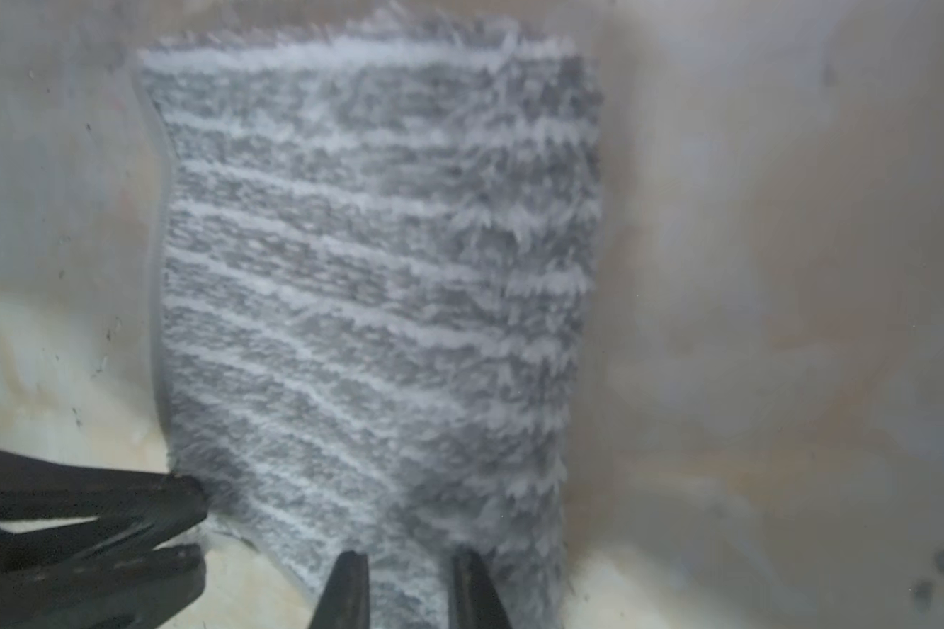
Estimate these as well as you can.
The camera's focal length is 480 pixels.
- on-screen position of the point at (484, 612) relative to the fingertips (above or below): below
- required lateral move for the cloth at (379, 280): left
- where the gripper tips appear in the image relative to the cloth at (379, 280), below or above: below
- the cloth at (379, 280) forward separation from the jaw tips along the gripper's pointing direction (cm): 2.5
